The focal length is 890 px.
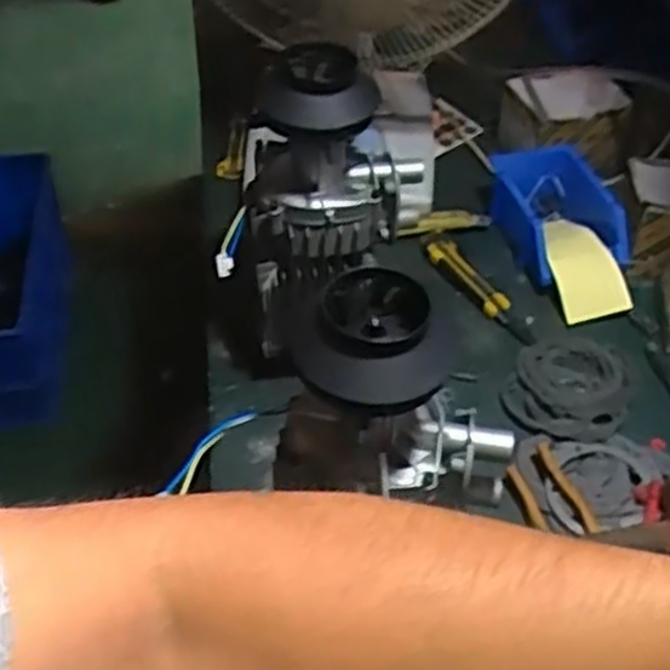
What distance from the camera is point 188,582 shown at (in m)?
0.255

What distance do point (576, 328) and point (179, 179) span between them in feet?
4.696

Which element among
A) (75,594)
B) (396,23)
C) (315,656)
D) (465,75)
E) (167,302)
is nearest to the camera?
(75,594)

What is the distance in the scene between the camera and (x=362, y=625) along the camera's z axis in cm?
26.4

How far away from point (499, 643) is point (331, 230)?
570mm

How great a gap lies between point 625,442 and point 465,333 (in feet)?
0.741

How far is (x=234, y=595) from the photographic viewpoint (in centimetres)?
25.6

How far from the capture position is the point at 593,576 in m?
0.286

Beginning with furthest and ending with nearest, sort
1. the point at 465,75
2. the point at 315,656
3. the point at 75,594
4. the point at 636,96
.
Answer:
1. the point at 465,75
2. the point at 636,96
3. the point at 315,656
4. the point at 75,594

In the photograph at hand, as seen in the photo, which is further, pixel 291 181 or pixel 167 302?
pixel 167 302

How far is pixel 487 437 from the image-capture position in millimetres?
625

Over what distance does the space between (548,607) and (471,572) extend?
0.083 feet

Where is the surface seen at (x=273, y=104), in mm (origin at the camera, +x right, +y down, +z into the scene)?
(-53, -196, 757)

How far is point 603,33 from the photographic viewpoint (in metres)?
1.360

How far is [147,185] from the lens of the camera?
2233mm

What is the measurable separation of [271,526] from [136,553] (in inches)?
1.61

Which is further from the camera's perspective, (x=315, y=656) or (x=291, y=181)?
(x=291, y=181)

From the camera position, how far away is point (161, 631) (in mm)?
252

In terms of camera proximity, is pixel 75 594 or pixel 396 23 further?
pixel 396 23

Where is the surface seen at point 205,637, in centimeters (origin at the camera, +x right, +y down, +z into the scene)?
(-3.7, 8.6, 25.6)

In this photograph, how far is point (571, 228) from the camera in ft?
3.621

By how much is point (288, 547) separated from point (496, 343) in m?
0.779

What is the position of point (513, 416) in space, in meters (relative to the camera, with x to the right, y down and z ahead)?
(0.182, 0.083, 0.917)
